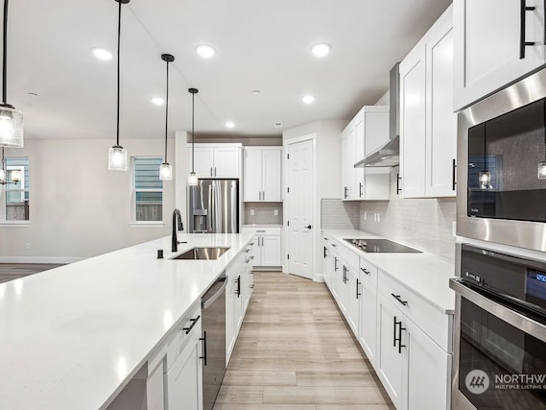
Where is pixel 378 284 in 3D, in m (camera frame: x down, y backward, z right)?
(0.57, -2.06, 0.76)

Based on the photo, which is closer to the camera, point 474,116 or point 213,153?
point 474,116

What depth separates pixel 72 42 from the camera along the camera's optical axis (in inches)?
99.3

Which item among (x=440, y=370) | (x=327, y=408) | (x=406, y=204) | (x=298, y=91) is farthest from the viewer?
(x=298, y=91)

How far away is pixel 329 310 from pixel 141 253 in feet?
7.75

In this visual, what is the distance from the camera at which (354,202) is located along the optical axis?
4921 millimetres

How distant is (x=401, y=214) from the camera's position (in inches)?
126

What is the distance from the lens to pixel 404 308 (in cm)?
159

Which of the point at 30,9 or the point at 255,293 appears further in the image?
the point at 255,293

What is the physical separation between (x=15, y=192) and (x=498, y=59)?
899cm

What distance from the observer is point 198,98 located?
3.88 metres

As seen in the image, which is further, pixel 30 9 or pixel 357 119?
pixel 357 119

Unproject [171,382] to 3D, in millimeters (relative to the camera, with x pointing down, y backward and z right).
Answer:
(694, -1131, -397)

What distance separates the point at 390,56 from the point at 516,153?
2293mm

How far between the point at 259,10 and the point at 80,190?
635 cm

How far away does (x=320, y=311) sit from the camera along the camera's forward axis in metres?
3.63

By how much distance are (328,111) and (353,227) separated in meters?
1.94

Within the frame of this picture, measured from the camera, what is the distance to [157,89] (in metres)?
3.62

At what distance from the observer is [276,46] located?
2.55 m

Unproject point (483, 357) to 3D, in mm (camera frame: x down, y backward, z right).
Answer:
(519, -970, 715)

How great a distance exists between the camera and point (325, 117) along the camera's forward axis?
478 cm

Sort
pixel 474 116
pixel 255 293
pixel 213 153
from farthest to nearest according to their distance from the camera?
pixel 213 153 → pixel 255 293 → pixel 474 116

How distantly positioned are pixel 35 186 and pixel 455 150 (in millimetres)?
8176
